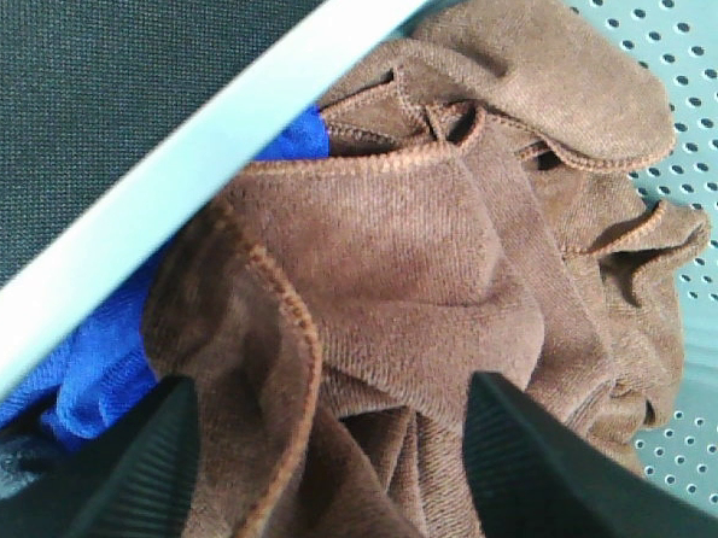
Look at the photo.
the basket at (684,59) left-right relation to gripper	right
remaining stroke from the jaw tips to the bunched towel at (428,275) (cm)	5.7
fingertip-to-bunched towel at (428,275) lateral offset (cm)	3.0 to the right
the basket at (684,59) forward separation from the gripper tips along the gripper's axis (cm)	11.5
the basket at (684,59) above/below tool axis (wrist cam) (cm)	6.4 up
